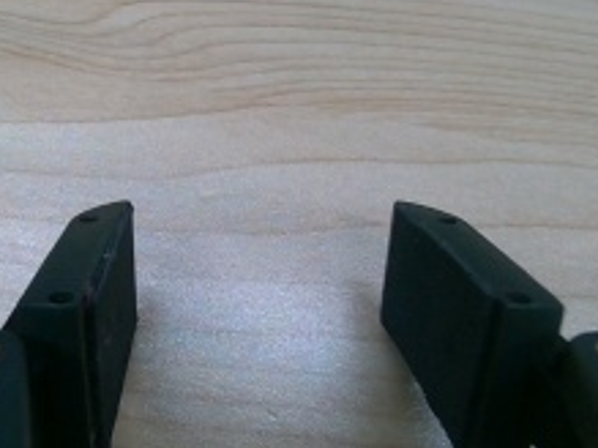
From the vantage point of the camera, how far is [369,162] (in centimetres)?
13.0

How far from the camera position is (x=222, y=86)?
0.446 ft

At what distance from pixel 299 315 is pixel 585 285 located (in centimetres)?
5.5

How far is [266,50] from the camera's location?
14.3 cm

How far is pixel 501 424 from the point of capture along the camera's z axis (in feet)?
0.24

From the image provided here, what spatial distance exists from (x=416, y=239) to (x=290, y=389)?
0.04 metres

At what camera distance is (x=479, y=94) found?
144 millimetres

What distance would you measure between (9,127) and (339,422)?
92 mm

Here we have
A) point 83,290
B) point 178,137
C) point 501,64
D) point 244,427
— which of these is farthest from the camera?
point 501,64

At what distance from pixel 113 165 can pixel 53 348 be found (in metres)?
0.06

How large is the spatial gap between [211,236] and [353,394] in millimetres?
40

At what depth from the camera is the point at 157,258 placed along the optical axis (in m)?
0.11

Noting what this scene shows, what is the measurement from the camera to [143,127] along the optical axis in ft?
0.42

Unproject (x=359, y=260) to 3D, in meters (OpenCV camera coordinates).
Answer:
(0.011, 0.007, 0.117)

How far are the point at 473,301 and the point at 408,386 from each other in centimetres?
3.8

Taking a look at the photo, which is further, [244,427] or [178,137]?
[178,137]

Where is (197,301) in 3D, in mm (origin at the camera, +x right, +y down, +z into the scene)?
(-19, 14, 109)

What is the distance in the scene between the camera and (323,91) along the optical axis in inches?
5.46

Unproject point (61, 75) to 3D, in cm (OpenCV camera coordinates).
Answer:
(-5.5, -3.5, 13.2)

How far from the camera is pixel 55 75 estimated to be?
0.13 metres

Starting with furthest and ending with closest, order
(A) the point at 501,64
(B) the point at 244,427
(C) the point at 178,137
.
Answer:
(A) the point at 501,64
(C) the point at 178,137
(B) the point at 244,427

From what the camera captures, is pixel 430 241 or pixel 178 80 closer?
pixel 430 241

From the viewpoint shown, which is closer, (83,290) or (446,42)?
(83,290)
